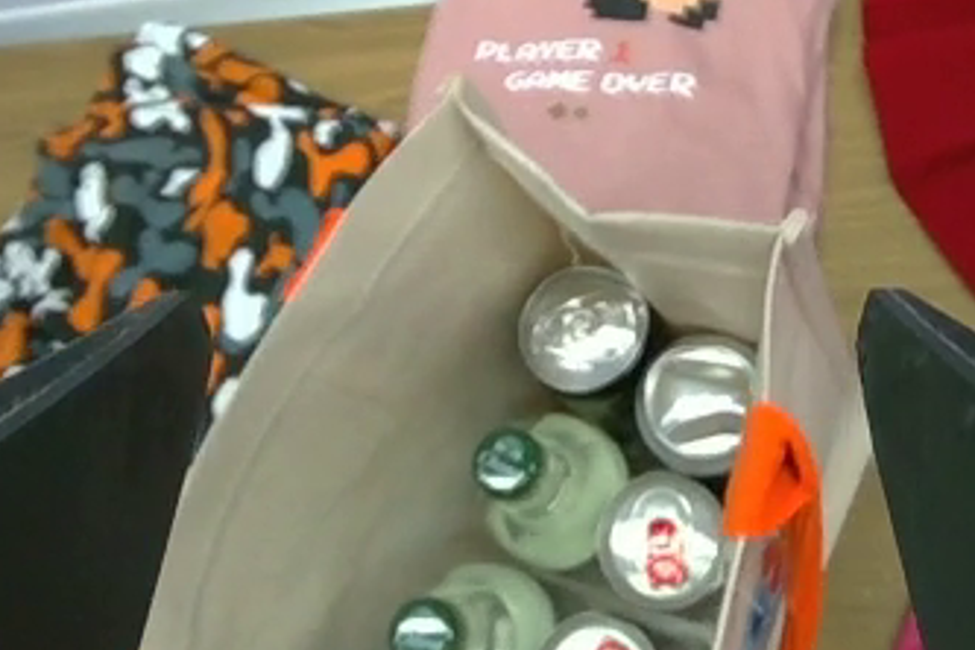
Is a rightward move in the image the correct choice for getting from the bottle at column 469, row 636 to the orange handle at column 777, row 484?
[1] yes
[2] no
[1]
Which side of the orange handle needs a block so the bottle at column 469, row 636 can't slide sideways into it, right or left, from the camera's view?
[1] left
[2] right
[1]
